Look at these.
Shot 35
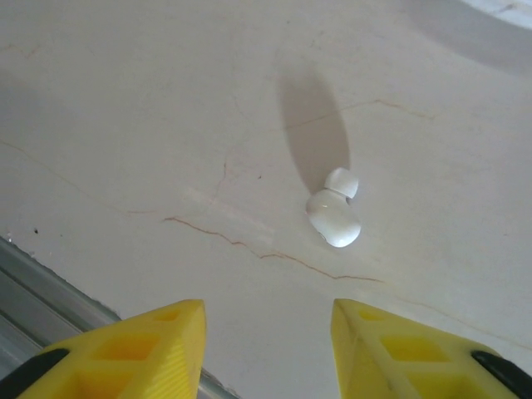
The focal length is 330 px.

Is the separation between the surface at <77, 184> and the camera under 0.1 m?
No
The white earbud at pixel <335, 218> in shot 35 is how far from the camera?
0.111 m
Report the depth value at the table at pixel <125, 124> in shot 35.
0.149 m
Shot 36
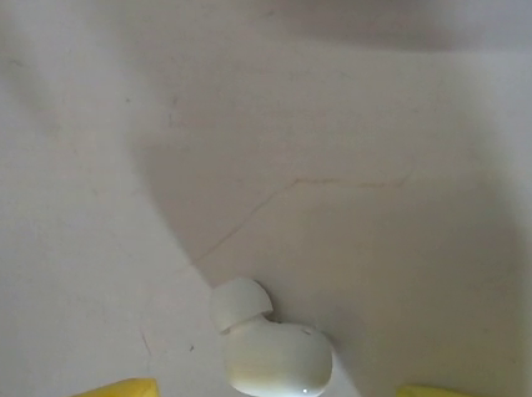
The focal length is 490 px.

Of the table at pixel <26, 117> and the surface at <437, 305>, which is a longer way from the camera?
The table at pixel <26, 117>
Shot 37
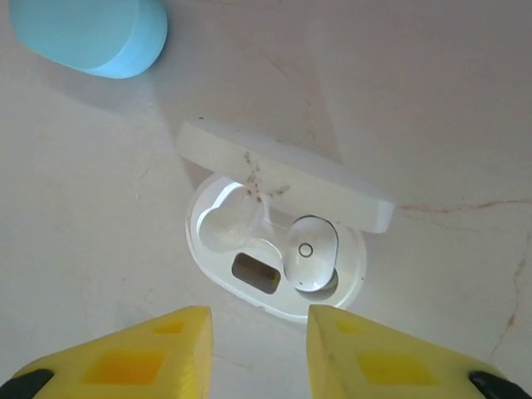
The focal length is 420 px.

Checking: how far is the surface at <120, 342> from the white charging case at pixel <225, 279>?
0.061 m
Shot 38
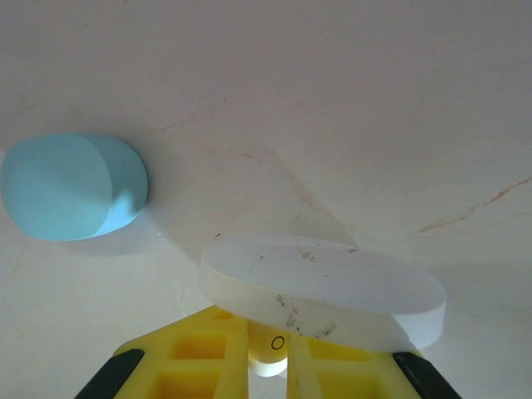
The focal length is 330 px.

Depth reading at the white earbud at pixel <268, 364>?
0.085 m
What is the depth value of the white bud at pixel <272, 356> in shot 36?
0.091 m
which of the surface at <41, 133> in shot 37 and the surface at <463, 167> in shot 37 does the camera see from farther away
The surface at <41, 133> in shot 37
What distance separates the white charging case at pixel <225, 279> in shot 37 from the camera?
0.134 m
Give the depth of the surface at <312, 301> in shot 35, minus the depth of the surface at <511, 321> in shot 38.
0.036 m
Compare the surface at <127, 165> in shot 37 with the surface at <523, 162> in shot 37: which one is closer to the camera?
The surface at <523, 162> in shot 37
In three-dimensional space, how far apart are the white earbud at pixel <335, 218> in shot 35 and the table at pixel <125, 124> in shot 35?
0.104 m
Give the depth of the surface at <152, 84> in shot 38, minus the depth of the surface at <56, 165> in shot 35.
-0.038 m
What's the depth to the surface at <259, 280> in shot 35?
0.139 m
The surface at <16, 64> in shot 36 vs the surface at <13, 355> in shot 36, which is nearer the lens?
The surface at <16, 64> in shot 36
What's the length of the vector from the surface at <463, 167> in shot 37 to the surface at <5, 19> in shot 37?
0.198 m
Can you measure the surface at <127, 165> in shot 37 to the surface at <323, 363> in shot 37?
0.118 m
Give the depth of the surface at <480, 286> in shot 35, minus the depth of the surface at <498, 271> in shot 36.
0.038 m
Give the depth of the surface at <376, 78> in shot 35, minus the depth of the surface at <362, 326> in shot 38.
0.052 m
